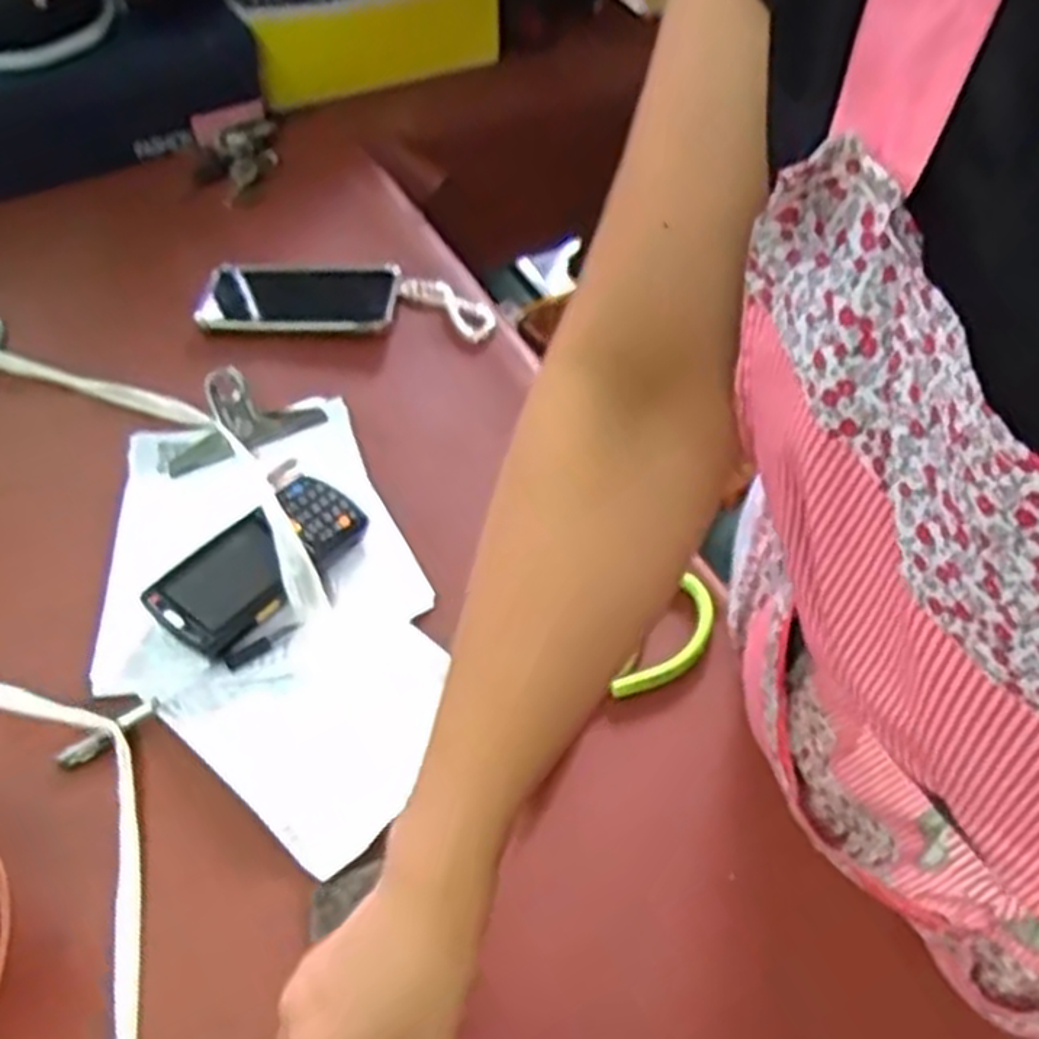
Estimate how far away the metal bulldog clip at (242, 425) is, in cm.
78.5
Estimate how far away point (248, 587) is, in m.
0.69
